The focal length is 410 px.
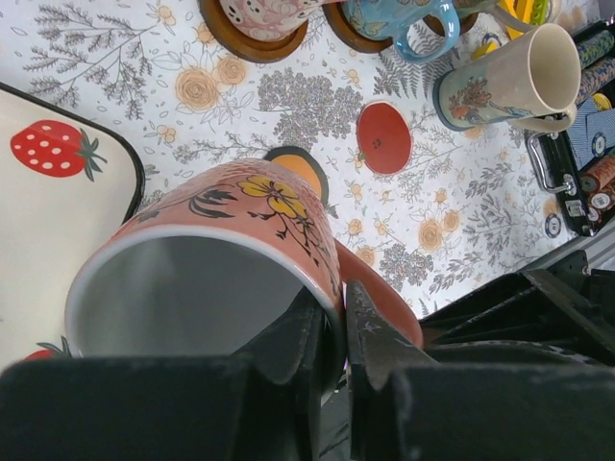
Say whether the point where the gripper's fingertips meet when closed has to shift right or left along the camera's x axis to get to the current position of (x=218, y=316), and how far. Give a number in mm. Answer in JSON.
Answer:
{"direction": "left", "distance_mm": 45}

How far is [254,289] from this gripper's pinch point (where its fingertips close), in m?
0.041

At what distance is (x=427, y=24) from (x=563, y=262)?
42.8cm

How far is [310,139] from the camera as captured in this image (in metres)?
0.455

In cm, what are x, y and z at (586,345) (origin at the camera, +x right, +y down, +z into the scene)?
(9.3, 3.8, 13.0)

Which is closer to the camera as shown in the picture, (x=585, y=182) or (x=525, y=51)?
(x=525, y=51)

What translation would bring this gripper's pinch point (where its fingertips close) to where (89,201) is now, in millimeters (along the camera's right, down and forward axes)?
(-193, -45, 215)

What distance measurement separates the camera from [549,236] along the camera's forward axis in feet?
2.097

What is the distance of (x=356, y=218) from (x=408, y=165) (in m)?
0.103

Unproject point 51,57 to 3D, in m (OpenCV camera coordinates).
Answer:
(-0.208, -0.142, 0.353)

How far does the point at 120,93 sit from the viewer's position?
0.375 m

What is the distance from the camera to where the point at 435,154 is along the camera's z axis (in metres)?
0.531

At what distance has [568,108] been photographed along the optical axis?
0.424m

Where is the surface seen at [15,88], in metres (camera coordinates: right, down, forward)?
(-0.222, -0.108, 0.333)

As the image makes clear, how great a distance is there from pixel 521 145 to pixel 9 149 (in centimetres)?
62.2

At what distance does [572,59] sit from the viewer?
43.1 cm

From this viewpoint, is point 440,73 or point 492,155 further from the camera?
point 492,155

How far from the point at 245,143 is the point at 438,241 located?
0.282 m

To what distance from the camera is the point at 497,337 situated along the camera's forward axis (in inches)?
6.46

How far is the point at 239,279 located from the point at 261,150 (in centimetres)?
27.6

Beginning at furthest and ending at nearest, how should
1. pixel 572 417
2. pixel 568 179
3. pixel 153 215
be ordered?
1. pixel 568 179
2. pixel 153 215
3. pixel 572 417

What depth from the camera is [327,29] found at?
460 mm

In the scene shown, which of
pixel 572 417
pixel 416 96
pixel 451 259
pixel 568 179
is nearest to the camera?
pixel 572 417

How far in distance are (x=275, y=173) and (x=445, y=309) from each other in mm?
102

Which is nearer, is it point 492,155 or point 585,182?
point 492,155

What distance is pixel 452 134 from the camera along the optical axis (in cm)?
54.3

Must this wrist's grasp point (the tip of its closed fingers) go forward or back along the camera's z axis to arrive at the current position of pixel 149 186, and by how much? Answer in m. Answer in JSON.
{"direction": "forward", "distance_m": 0.239}
